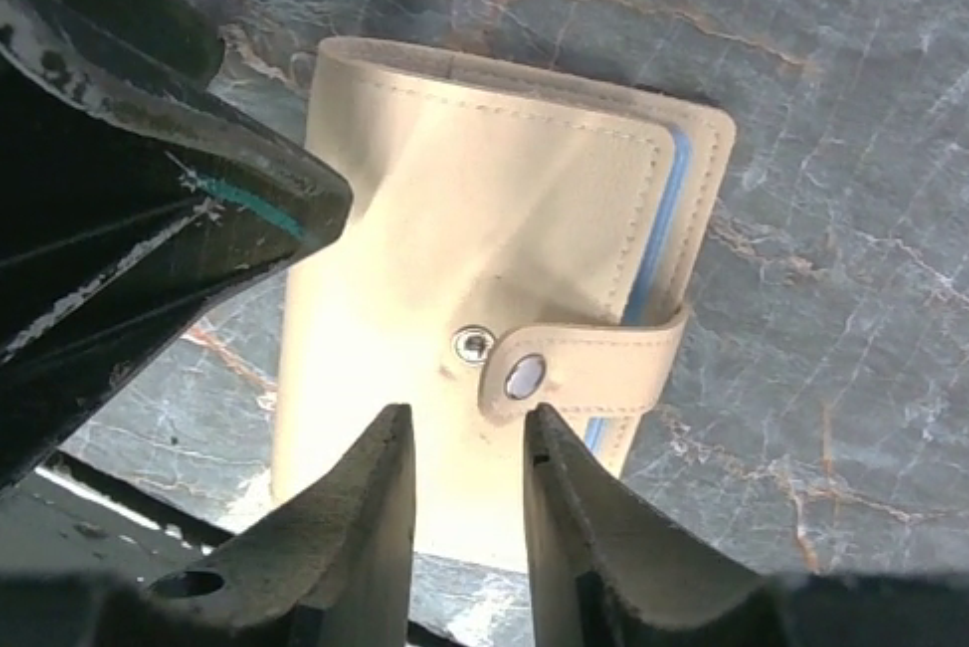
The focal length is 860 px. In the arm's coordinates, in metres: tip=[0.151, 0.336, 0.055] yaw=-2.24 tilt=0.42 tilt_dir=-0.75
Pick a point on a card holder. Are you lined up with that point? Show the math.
Card holder: pixel (484, 305)
Going straight down, the gripper lands at: (464, 353)
Error right in the picture: about 0.005 m
Error up in the picture: about 0.010 m
Picture right, in the arm's axes = (cos(yaw), sin(yaw)) = (cos(-2.24), sin(-2.24)) = (-0.620, -0.784)
Picture up, in the arm's axes = (-sin(yaw), cos(yaw)) = (0.784, -0.620)
Move = error right * picture right + error up * picture up = 0.005 * (-0.620, -0.784) + 0.010 * (0.784, -0.620) = (0.005, -0.010) m
New position = tip + move = (0.151, 0.336) + (0.005, -0.010) = (0.156, 0.326) m
Distance to move = sqrt(0.005^2 + (-0.010)^2) = 0.011 m
Lined up (within 0.02 m)? 0.011 < 0.02, so yes
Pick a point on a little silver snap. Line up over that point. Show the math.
Little silver snap: pixel (526, 379)
Going straight down, the gripper lands at: (464, 353)
Error right in the picture: about 0.011 m
Error up in the picture: about 0.000 m
Picture right, in the arm's axes = (cos(yaw), sin(yaw)) = (cos(-2.24), sin(-2.24)) = (-0.620, -0.784)
Picture up, in the arm's axes = (-sin(yaw), cos(yaw)) = (0.784, -0.620)
Move = error right * picture right + error up * picture up = 0.011 * (-0.620, -0.784) + 0.000 * (0.784, -0.620) = (-0.007, -0.009) m
New position = tip + move = (0.151, 0.336) + (-0.007, -0.009) = (0.144, 0.327) m
Distance to move = sqrt((-0.007)^2 + (-0.009)^2) = 0.011 m
Lined up to begin with (within 0.02 m)? 0.011 < 0.02, so yes
